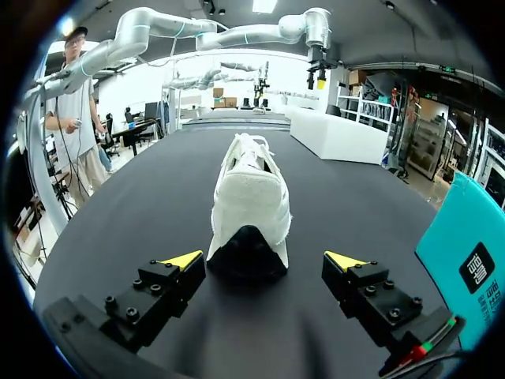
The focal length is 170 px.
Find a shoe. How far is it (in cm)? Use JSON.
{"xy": [250, 204], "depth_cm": 12.5}
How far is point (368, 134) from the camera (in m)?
0.485
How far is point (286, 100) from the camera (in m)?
3.652
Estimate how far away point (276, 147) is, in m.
0.593
